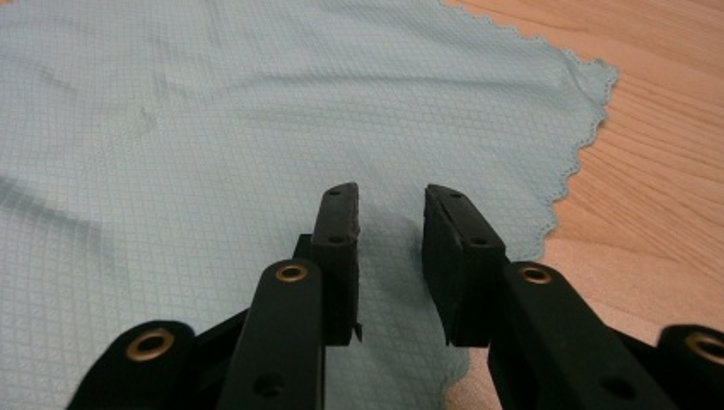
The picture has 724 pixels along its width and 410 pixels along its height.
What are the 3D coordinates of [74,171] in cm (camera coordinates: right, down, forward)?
(-9.7, -1.1, 12.4)

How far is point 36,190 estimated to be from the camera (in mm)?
121

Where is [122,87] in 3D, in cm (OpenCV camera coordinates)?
(-9.4, -4.6, 14.5)

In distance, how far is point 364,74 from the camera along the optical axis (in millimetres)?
152

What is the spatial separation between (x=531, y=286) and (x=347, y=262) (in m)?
0.03

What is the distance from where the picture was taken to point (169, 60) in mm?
154

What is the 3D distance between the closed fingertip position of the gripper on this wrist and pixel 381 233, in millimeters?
4

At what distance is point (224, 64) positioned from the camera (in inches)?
6.01

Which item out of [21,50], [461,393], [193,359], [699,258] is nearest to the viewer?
[193,359]

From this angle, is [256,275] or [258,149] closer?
[256,275]

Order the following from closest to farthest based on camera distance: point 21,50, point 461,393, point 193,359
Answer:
point 193,359
point 461,393
point 21,50

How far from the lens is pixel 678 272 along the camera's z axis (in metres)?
0.11

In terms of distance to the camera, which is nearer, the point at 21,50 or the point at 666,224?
the point at 666,224

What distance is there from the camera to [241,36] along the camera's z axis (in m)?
0.16

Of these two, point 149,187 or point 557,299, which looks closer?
point 557,299

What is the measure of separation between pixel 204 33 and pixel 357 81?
0.243 feet

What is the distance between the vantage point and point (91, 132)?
13.3cm

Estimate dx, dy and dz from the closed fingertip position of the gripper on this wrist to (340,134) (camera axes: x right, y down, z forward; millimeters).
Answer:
(-16, -32, 22)

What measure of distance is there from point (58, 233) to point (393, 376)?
0.355 feet

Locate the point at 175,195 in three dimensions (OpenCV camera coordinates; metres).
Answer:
(-0.061, -0.003, 0.120)

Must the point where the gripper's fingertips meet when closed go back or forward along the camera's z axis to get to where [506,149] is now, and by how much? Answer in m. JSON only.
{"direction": "forward", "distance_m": 0.021}

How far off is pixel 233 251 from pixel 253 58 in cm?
8.7

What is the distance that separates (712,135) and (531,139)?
70 mm

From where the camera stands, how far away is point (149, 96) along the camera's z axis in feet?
0.47

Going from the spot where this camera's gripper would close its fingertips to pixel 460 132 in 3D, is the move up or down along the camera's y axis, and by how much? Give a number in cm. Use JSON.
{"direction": "up", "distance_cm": 3.3}

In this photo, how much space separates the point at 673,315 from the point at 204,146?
155 mm

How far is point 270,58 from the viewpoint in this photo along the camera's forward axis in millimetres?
155
